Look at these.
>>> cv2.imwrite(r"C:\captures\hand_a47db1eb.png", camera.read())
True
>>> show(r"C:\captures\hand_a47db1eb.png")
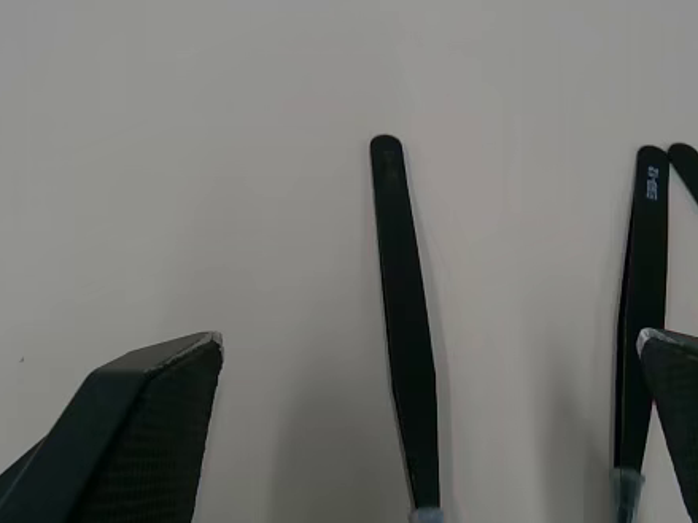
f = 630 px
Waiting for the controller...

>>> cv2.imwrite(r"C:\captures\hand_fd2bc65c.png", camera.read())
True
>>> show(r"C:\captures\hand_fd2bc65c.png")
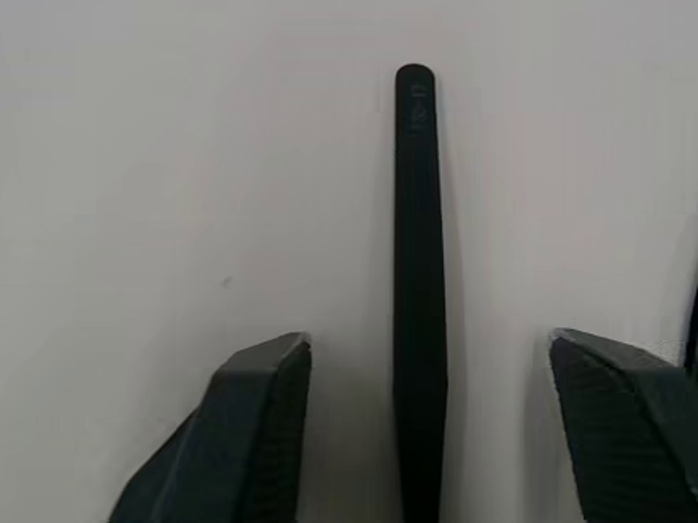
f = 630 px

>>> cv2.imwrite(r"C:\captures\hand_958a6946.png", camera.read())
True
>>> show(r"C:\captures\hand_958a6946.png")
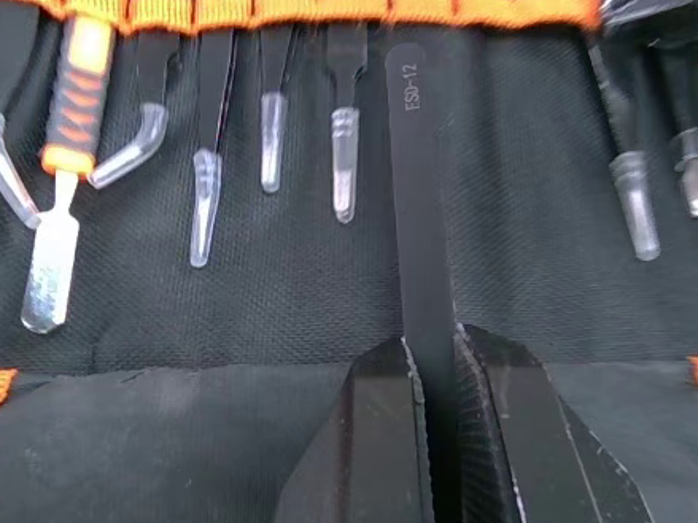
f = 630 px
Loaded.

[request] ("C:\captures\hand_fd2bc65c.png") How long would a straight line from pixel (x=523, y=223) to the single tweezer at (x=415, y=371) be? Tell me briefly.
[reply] The distance is about 36 mm.
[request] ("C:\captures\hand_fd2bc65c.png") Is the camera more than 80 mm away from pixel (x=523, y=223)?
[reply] yep
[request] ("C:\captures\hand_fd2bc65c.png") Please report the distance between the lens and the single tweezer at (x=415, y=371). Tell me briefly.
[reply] Maybe 101 mm.
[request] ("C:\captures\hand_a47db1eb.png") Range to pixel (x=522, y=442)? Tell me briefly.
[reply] 119 mm, roughly.
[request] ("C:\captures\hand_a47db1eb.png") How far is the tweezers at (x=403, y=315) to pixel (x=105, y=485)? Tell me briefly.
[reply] It comes to 83 mm.
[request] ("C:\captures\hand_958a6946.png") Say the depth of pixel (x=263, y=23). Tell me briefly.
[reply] About 151 mm.
